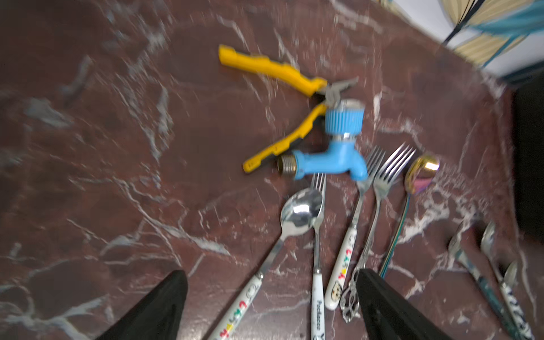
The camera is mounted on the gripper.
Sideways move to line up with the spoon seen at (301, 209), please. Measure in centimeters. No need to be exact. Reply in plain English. For the fingers to line up with the spoon seen at (301, 209), the hand should shift 3 centimeters to the right.
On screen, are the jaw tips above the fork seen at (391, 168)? No.
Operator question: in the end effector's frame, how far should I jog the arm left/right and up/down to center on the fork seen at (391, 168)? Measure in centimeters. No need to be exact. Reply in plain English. The alignment correction needed for the fork seen at (391, 168) in the end effector's frame is 16 centimeters to the right and 3 centimeters down.
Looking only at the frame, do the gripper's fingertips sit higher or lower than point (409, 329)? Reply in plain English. The gripper's fingertips are higher in the frame.
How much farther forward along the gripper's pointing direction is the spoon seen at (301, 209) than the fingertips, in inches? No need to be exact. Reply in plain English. In the pointing direction, the distance still to close between the jaws and the spoon seen at (301, 209) is 4 inches.
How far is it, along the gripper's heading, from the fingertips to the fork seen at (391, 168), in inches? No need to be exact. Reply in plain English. Only counting the approach direction, the fork seen at (391, 168) is forward of the fingertip plane by 7 inches.
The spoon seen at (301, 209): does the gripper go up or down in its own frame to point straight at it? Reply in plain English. For pointing at the spoon seen at (301, 209), the required vertical shift in the gripper's own frame is down.
